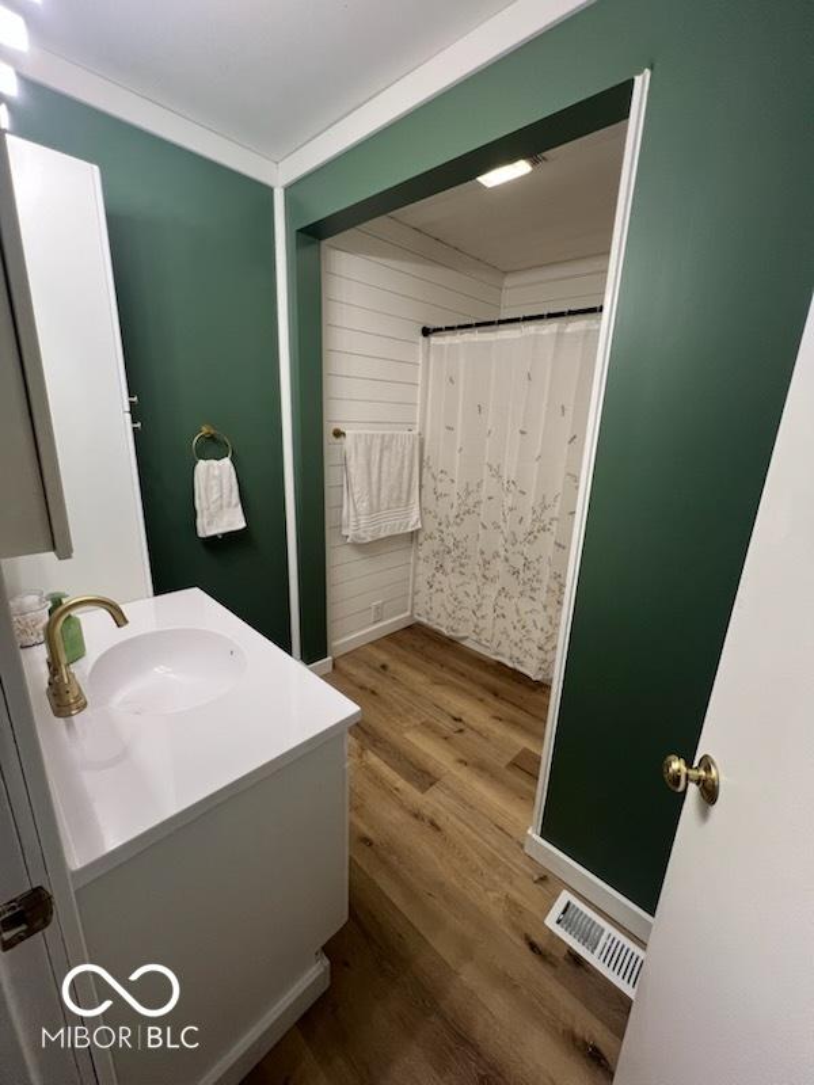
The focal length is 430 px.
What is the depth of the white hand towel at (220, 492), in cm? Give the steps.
Endpoints: (211, 459), (221, 537)
Actual size ≈ 34.0 cm
Apparent size = sqrt((221 - 211)^2 + (537 - 459)^2) = 79 px
Distance = focal length * actual size / apparent size = 430 * 34.0 / 79 = 185.1 cm
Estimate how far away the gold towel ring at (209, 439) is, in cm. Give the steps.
Endpoints: (191, 443), (230, 443)
Actual size ≈ 16.4 cm
Apparent size = 230 - 191 = 39 px
Distance = focal length * actual size / apparent size = 430 * 16.4 / 39 = 180.8 cm
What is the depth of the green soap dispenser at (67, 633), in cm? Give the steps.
Endpoints: (53, 593), (80, 660)
Actual size ≈ 17.7 cm
Apparent size = sqrt((80 - 53)^2 + (660 - 593)^2) = 72 px
Distance = focal length * actual size / apparent size = 430 * 17.7 / 72 = 105.7 cm
